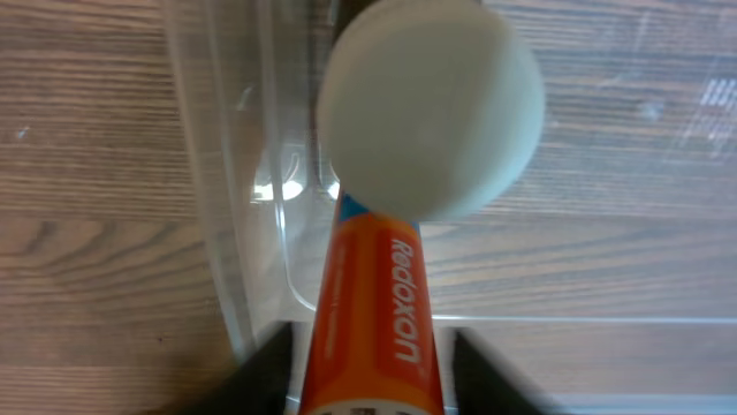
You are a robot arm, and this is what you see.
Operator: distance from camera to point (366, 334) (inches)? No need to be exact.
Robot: 3 in from the camera.
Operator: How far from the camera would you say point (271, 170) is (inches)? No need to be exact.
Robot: Roughly 7 in from the viewpoint.
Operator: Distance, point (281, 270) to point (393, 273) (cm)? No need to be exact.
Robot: Best guess: 13 cm.
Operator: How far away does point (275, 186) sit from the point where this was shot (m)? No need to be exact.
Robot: The camera is 0.18 m from point (275, 186).
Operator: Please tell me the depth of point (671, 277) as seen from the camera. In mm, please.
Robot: Estimated at 221 mm.
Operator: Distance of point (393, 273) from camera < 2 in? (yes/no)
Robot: No.
